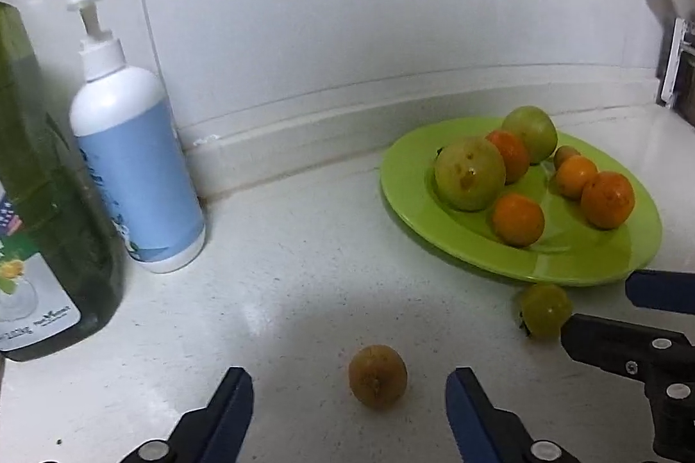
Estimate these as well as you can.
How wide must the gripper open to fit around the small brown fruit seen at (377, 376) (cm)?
about 2.6 cm
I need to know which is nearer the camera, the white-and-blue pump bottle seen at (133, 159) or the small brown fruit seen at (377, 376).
the small brown fruit
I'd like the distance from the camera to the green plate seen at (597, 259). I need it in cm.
about 20.9 cm
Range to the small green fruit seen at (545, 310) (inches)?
about 7.0 in
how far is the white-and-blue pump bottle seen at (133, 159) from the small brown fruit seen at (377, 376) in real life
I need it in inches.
about 6.8 in
